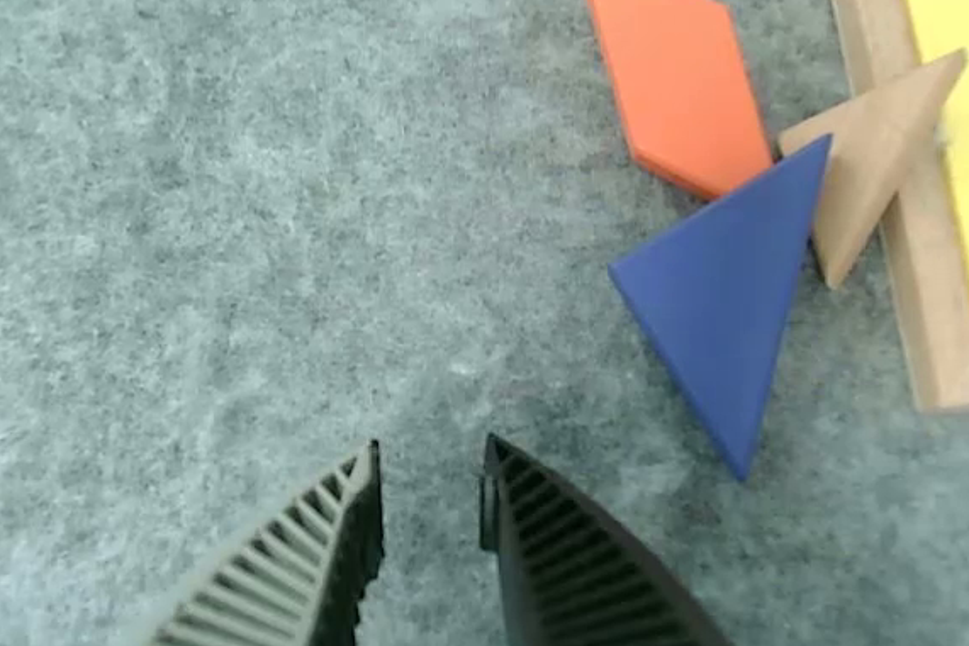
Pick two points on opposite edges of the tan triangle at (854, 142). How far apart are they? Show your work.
True size ≈ 2.1 cm
Edges: (813, 117), (905, 173)
Size in pixels = √((905 - 813)² + (173 - 117)²) = 108 px
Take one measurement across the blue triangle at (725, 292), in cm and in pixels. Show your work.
True size ≈ 3.3 cm
Edges: (614, 265), (788, 308)
Size in pixels = √((788 - 614)² + (308 - 265)²) = 179 px
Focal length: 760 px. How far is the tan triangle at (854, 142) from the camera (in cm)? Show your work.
Distance from the camera = focal length × true size / size in pixels = 760 × 2.1 / 108 = 14.8 cm
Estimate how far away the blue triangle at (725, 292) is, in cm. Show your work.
Distance from the camera = focal length × true size / size in pixels = 760 × 3.3 / 179 = 14.0 cm
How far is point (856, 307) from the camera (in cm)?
15.5
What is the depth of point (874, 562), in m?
0.14
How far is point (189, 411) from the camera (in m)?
0.16
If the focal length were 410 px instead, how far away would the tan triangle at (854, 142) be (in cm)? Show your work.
Distance from the camera = focal length × true size / size in pixels = 410 × 2.1 / 108 = 8.0 cm
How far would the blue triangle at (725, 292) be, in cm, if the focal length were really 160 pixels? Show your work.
Distance from the camera = focal length × true size / size in pixels = 160 × 3.3 / 179 = 2.9 cm
